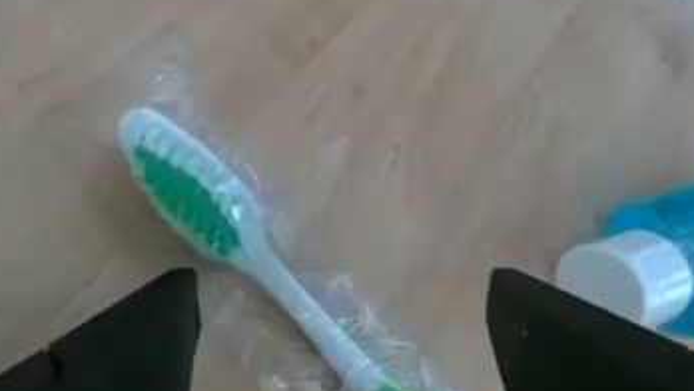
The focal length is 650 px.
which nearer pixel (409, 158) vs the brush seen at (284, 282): the brush seen at (284, 282)
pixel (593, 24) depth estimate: 199 millimetres
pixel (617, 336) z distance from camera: 82 millimetres
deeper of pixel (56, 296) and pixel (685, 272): pixel (685, 272)
